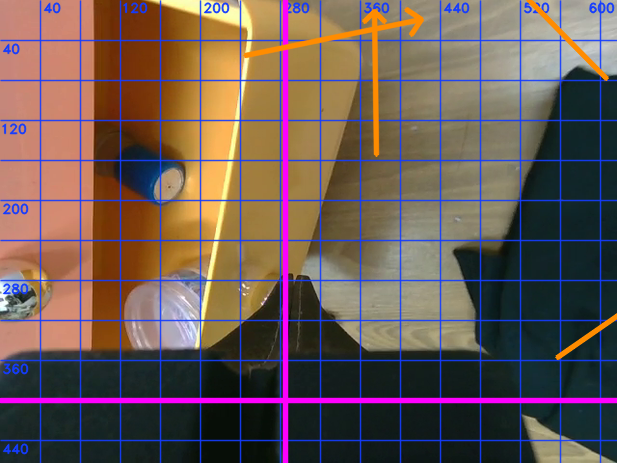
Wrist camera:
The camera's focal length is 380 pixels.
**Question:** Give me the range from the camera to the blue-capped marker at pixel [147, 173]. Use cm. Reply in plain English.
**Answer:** It's roughly 23.7 cm from the lens.

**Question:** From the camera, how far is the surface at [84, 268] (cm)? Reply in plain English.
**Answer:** Maybe 17.2 cm.

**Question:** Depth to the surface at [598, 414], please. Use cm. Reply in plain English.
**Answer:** The depth is 22.9 cm.

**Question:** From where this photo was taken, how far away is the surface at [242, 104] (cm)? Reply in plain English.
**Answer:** The depth is 10.8 cm.

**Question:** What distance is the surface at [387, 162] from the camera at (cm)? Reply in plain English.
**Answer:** The camera is 27.1 cm from the surface at [387, 162].

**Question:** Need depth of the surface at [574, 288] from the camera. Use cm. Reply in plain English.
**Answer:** 21.6 cm or so.

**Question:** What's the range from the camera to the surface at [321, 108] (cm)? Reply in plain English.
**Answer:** The camera is 15.0 cm from the surface at [321, 108].

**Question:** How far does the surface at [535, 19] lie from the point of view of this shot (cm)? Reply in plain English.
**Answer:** 20.8 cm from the camera.

